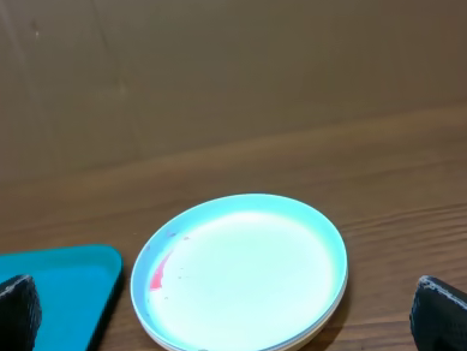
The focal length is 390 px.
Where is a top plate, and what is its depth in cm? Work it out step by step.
Position in the image: (239, 277)
Edges: (131, 277), (346, 277)
Span in pixels = 346 - 131 = 215 px
Physical span ≈ 18.1 cm
Distance from the camera = focal length × physical span / span in pixels = 390 × 18.1 / 215 = 32.8 cm
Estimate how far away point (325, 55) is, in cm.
57.5
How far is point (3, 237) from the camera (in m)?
0.514
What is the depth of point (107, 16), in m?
0.564
